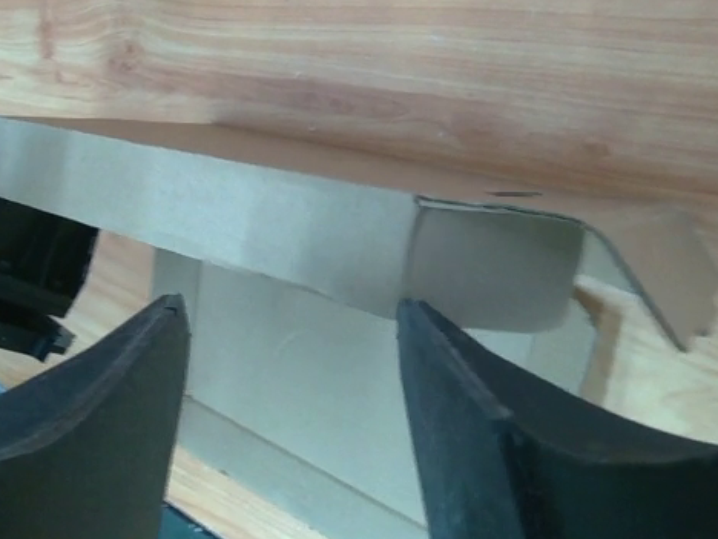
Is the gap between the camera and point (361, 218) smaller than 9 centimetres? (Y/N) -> N.
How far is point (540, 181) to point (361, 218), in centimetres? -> 12.4 centimetres.
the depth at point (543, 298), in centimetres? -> 17.3 centimetres.
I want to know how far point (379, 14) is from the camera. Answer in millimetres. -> 289 millimetres.
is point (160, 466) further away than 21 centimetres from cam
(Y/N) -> N.
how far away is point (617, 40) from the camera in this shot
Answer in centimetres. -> 24.1 centimetres.
